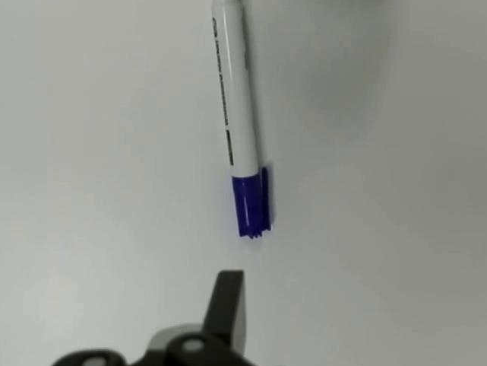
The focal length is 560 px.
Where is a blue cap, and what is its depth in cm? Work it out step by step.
Pixel: (251, 188)
Endpoints: (250, 177), (257, 236)
Size in the image = √((257 - 250)² + (236 - 177)²) = 59 px
Actual size ≈ 3.5 cm
Depth = focal length × actual size / size in the image = 560 × 3.5 / 59 = 33.2 cm
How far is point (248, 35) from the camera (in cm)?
29.0
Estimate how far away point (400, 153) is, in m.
0.32
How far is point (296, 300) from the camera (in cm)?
35.6
